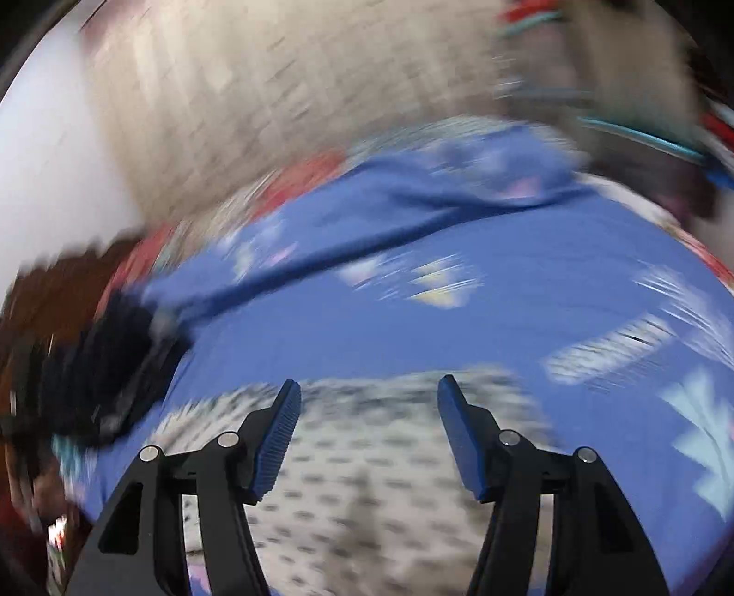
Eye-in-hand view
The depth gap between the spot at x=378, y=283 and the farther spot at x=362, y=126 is 64 centimeters.
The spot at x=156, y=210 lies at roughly 128 centimeters from the camera.
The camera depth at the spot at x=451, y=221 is 56 centimeters.
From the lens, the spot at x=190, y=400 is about 42 centimeters away.
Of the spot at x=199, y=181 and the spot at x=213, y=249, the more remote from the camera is the spot at x=199, y=181.
